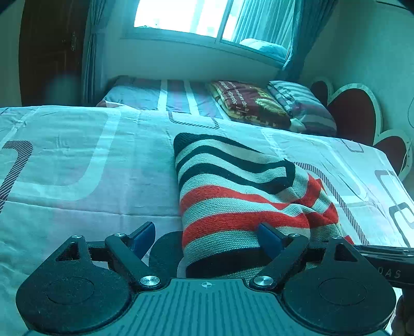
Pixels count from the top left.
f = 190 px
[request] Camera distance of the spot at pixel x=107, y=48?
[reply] 1200 mm
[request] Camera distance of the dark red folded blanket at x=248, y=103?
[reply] 1174 mm
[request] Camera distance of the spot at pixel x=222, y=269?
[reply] 119 mm
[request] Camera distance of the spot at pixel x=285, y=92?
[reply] 1417 mm
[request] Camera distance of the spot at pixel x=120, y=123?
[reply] 311 mm
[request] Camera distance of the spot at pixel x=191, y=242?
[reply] 137 mm
